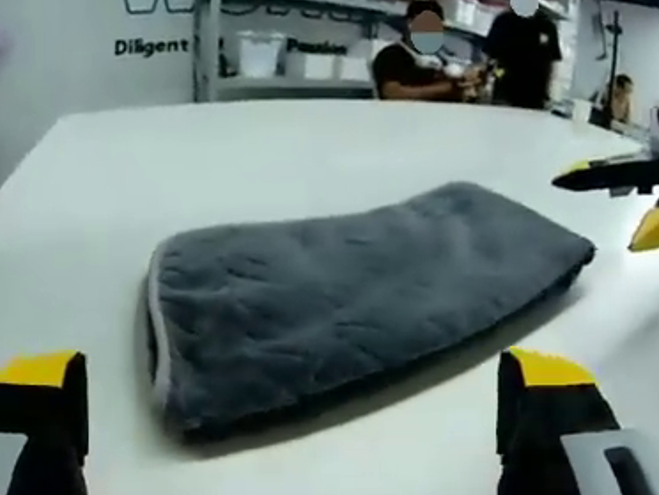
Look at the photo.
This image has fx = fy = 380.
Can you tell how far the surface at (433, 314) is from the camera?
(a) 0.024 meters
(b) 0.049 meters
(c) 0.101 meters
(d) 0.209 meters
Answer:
(d)
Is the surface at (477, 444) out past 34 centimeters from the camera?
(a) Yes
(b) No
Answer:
(b)
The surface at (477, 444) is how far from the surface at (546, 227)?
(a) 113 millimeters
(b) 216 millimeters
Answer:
(b)
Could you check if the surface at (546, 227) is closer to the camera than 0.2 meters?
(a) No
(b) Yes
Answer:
(a)
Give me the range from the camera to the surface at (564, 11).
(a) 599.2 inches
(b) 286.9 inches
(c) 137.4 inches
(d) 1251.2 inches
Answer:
(c)
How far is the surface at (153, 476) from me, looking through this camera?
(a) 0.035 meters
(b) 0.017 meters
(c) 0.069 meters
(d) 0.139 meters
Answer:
(d)
